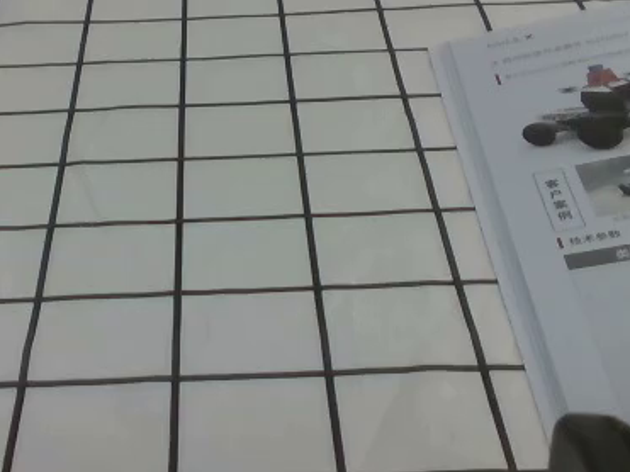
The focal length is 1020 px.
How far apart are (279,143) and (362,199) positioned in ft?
0.173

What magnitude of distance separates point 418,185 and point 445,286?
6.0 cm

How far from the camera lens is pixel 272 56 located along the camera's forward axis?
1.651 ft

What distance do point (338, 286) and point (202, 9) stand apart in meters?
0.225

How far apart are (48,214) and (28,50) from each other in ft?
0.450

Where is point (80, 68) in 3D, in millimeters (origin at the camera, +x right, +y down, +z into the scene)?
(-115, -83, 497)

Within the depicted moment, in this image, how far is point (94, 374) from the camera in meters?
0.343

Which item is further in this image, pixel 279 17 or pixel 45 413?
pixel 279 17

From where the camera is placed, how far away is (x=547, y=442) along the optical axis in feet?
1.063

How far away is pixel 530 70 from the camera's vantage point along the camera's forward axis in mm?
488

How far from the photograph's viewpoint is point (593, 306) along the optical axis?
366 millimetres

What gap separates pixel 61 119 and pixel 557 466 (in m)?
0.385

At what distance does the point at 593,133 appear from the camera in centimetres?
44.5

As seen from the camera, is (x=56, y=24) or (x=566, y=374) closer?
(x=566, y=374)

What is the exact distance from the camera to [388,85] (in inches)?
18.98

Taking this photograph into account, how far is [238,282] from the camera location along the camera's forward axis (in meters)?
0.378

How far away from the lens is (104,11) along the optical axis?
0.540 m

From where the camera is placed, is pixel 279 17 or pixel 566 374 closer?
pixel 566 374

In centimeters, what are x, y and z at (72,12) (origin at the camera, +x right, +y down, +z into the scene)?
(-12.9, -11.9, 53.9)

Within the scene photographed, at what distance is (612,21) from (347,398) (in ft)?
0.895

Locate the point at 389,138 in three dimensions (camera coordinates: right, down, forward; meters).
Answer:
(0.032, -0.043, 0.450)
